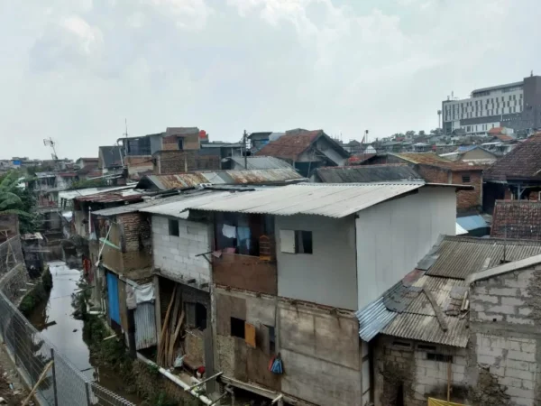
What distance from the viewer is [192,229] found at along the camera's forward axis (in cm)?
1302

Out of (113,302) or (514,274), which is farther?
(113,302)

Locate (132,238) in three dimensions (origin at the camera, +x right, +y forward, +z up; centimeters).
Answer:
(-462, 1470, -119)

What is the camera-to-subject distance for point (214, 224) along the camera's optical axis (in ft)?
40.7

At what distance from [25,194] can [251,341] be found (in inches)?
976

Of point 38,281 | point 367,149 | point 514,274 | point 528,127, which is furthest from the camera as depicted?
point 528,127

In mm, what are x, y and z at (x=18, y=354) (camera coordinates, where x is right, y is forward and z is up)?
(-6161, 10766, -3692)

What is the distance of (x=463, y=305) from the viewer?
9508 millimetres

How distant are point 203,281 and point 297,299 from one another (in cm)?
361

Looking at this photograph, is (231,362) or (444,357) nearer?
(444,357)

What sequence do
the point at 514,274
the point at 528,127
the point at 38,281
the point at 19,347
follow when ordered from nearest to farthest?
1. the point at 514,274
2. the point at 19,347
3. the point at 38,281
4. the point at 528,127

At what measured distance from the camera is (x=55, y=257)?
35750 millimetres

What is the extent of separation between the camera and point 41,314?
22.8 m

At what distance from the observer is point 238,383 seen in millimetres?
11984

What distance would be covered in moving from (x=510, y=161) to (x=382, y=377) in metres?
17.1

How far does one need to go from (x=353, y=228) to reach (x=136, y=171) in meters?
28.7

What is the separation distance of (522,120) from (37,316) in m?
73.5

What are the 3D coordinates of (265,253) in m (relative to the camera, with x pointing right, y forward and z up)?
(-0.12, 11.09, -1.26)

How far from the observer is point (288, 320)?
10.6 meters

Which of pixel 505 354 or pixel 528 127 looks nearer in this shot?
pixel 505 354

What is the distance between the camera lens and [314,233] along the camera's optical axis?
9898 mm

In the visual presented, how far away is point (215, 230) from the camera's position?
40.7 ft

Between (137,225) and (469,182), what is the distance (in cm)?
1865
